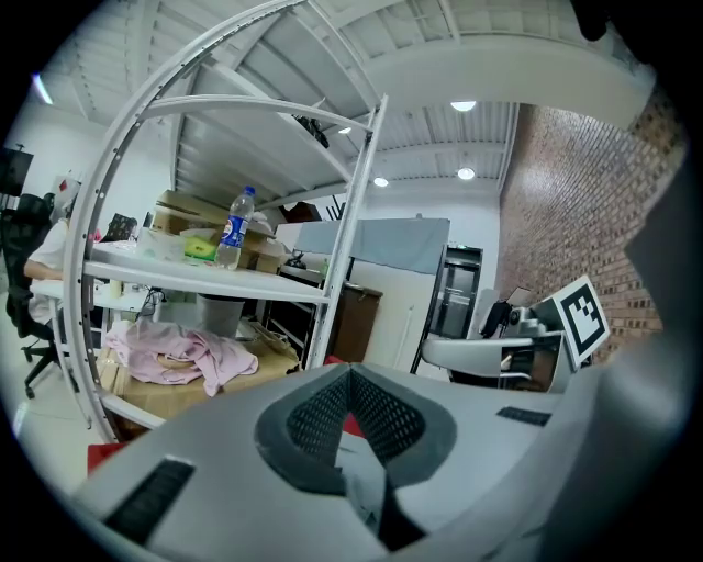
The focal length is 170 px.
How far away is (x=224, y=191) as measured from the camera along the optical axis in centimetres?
85.3

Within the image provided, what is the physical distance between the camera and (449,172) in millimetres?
5262

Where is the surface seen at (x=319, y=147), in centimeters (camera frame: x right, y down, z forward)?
(-10.8, -41.6, 44.5)

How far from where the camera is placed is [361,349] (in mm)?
1435

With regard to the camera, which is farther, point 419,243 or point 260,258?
point 419,243

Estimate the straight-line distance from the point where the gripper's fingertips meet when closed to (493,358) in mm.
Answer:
116

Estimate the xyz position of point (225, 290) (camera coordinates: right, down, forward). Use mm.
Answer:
(-230, 23, 258)

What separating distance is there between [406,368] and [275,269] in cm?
144.4

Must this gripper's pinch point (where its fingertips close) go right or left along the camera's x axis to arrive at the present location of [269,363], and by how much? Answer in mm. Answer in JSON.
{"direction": "left", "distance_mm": 283}

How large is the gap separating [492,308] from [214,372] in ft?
16.261

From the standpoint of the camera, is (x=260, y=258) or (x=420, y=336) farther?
(x=420, y=336)

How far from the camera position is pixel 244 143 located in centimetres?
42.1

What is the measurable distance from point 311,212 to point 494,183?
22.661ft

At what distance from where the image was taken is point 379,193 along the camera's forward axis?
690.6cm

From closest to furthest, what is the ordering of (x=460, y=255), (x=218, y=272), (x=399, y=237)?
(x=218, y=272) → (x=399, y=237) → (x=460, y=255)

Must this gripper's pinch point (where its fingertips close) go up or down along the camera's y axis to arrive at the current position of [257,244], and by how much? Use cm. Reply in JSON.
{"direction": "up", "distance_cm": 18.4}

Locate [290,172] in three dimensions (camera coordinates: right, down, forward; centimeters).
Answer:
(-25.9, -43.7, 60.1)

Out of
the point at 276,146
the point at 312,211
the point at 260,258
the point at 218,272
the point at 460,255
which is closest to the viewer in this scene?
the point at 218,272

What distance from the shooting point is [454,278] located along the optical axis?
5640 millimetres

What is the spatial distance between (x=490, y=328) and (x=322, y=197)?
4.677m

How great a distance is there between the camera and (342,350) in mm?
1204

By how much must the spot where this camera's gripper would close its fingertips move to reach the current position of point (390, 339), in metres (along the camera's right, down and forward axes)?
(0.355, 0.550, 1.418)

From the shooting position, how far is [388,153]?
513.6 centimetres

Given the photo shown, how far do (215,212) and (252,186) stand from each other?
1.362 ft

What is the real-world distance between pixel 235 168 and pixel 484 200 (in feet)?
24.257

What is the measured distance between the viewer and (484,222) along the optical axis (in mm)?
4897

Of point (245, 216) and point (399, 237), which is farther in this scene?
point (399, 237)
